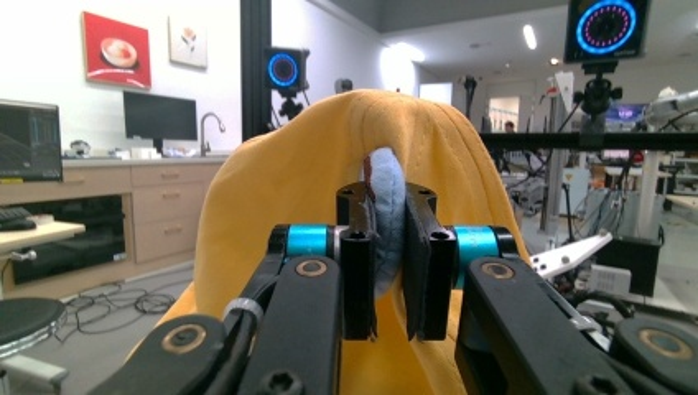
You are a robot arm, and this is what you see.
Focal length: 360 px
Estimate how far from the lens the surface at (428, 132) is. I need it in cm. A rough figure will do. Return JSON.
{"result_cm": 15}

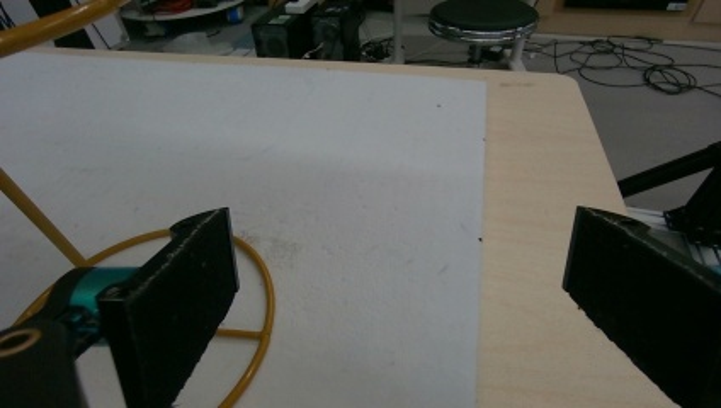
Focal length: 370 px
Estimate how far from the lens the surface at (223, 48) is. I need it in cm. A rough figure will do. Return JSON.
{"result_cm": 238}

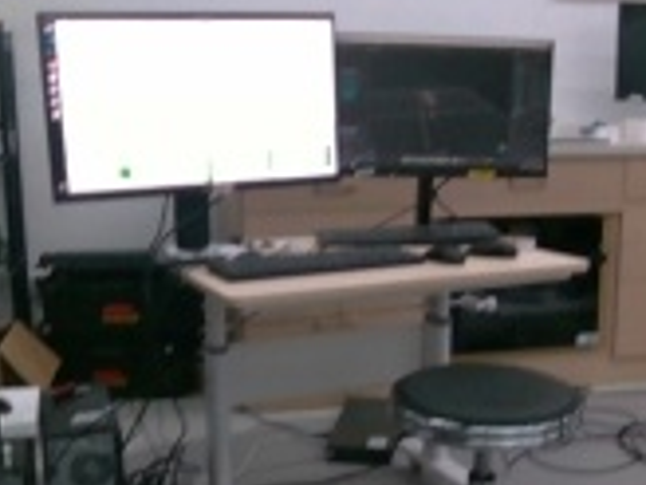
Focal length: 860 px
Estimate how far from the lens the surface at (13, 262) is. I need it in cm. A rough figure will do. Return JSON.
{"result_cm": 290}

